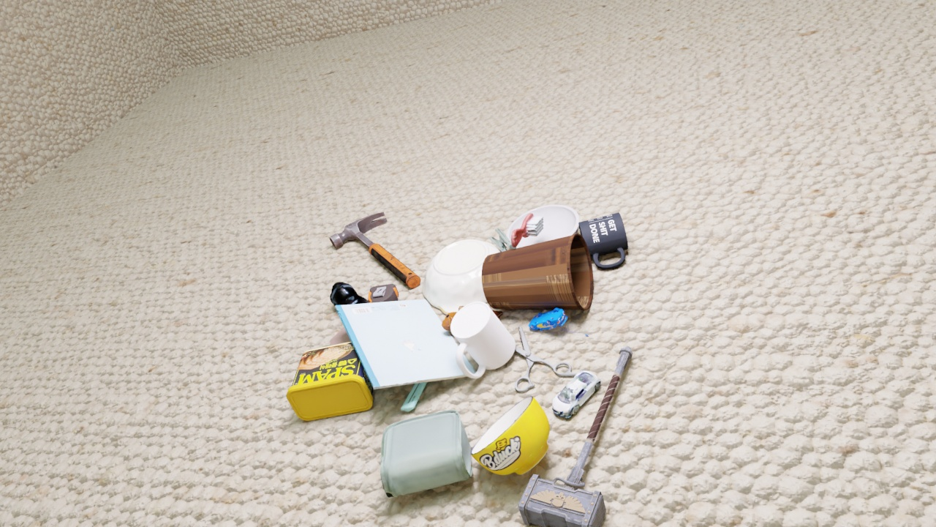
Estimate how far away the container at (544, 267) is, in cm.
118.2
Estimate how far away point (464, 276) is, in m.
1.283
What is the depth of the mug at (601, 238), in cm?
125.2
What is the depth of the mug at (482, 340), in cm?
109.6
